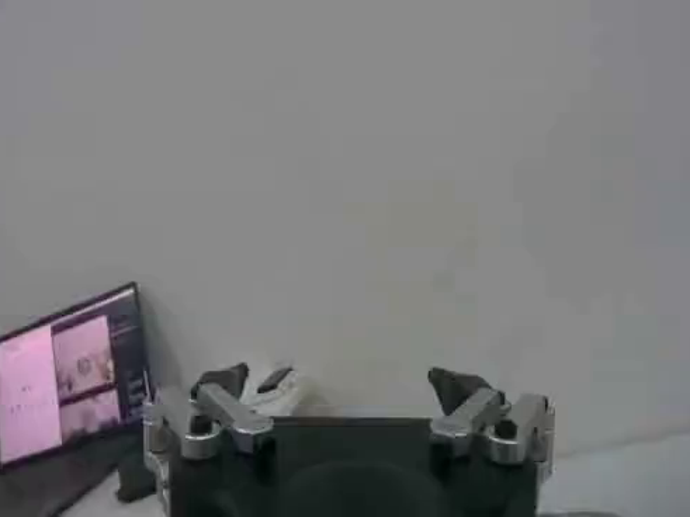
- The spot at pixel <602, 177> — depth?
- 24.6 inches
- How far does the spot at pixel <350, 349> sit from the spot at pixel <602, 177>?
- 16.7 inches
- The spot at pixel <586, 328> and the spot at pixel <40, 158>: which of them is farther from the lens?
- The spot at pixel <40, 158>
